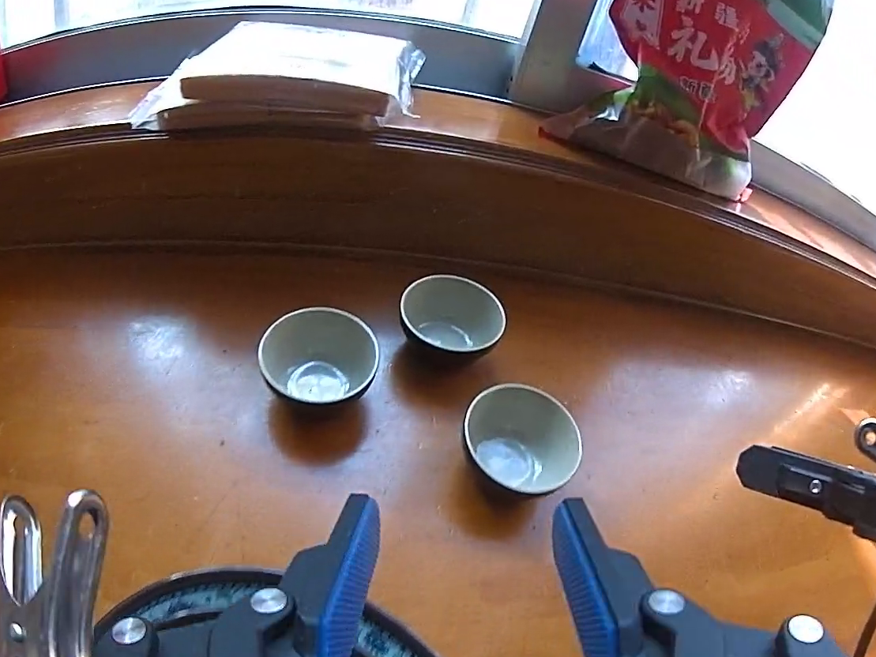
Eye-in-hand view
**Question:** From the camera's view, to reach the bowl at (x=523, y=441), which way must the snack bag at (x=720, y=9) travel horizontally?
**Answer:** left

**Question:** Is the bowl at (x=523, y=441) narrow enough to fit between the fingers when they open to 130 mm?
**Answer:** Yes.

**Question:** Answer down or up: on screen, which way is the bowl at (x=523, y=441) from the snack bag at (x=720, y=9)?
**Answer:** down

